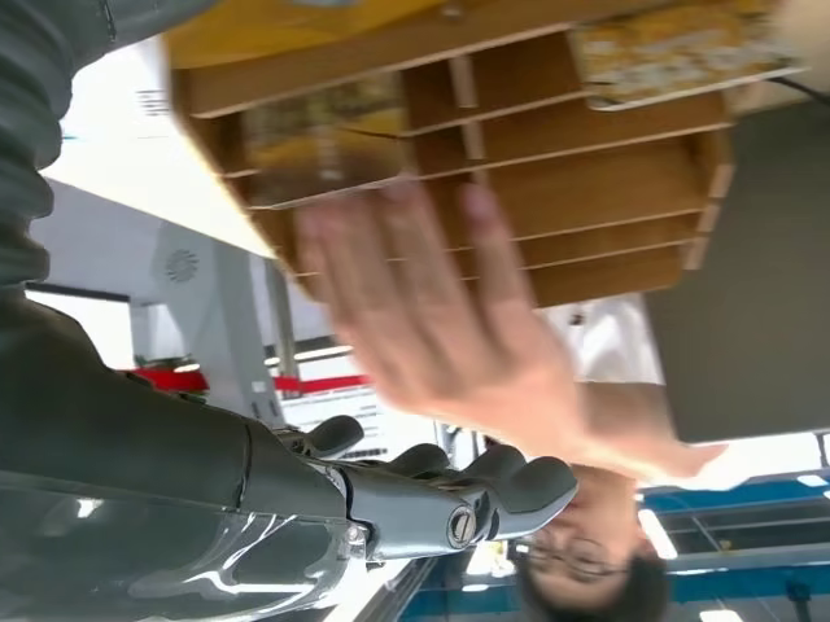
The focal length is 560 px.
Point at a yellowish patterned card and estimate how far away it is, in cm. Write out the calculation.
Pixel: (326, 143)
Opposite edges: (315, 91), (341, 189)
Span in the image = sqrt((341 - 315)^2 + (189 - 91)^2) = 101 px
Actual span ≈ 3.8 cm
Depth = focal length * actual span / span in the image = 560 * 3.8 / 101 = 21.1 cm
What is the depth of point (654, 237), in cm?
29.4
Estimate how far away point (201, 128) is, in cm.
21.7
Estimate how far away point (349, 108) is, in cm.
21.0
